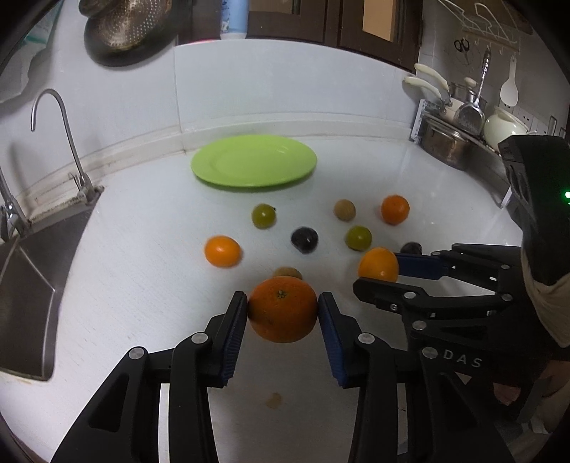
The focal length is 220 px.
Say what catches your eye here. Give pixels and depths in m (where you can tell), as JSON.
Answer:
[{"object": "green plate", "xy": [254, 161], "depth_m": 0.374}, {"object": "steel sink", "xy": [21, 285]}, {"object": "colander", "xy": [124, 25]}]

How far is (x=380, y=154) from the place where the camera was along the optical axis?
0.471 metres

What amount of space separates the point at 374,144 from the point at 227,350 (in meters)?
0.611

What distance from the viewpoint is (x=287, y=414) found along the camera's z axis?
0.121 metres

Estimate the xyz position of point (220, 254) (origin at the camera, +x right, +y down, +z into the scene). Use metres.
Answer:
(-0.057, 0.012, 0.197)

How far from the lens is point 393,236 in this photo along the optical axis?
25.9cm

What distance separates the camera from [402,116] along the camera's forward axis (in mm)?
564

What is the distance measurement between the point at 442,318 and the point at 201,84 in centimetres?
51.5

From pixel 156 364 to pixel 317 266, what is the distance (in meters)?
0.180

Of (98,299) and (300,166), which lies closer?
(98,299)

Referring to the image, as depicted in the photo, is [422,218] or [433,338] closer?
[433,338]

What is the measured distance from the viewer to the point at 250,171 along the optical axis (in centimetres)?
34.6

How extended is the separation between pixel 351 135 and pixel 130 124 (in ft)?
1.858

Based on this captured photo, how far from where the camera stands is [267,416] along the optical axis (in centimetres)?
11.9

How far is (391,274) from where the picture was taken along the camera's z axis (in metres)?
0.147

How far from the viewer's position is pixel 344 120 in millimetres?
515

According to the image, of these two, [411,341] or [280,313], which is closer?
[411,341]

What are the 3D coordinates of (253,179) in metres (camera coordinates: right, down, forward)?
(-0.044, -0.096, 0.323)
